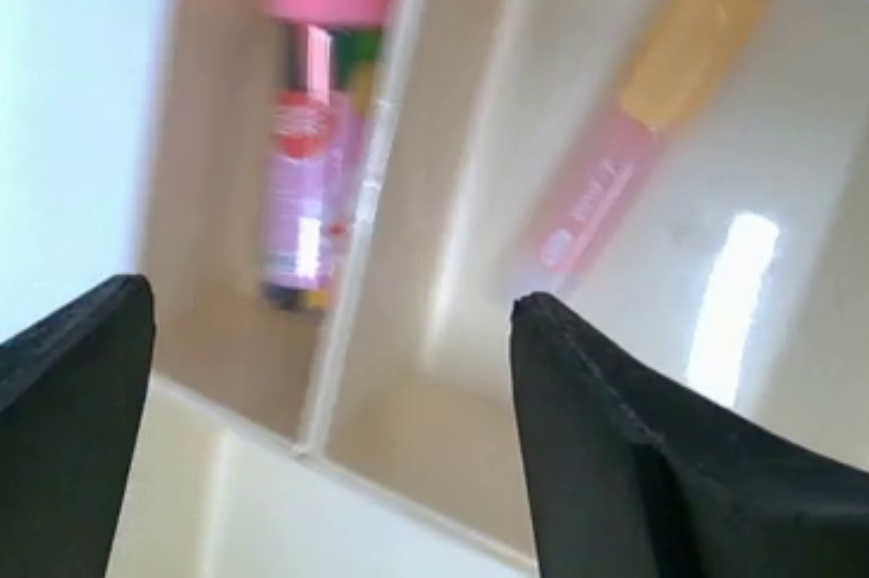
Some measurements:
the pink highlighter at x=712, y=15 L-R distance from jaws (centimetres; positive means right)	+10
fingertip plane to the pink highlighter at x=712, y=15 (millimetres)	119
